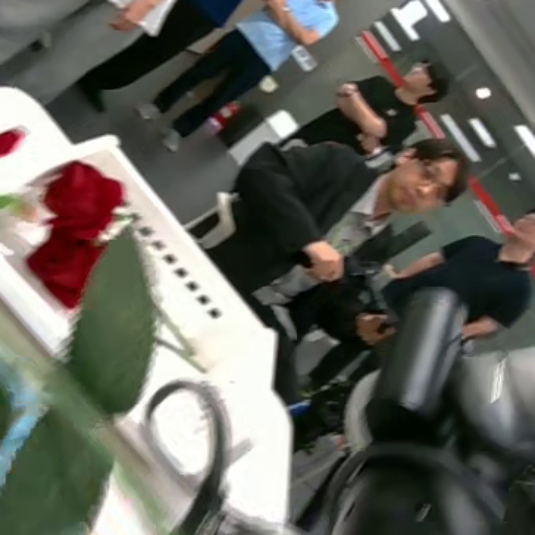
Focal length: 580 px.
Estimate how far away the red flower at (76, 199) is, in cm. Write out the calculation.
True size ≈ 7.6 cm
Edge pixels: (50, 184), (111, 219)
Size in the image = sqrt((111 - 50)^2 + (219 - 184)^2) = 70 px
Depth = focal length * true size / size in the image = 580 * 7.6 / 70 = 63.0 cm
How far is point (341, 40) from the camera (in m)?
5.226
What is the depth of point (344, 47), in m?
5.219
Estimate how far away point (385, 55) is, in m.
5.208
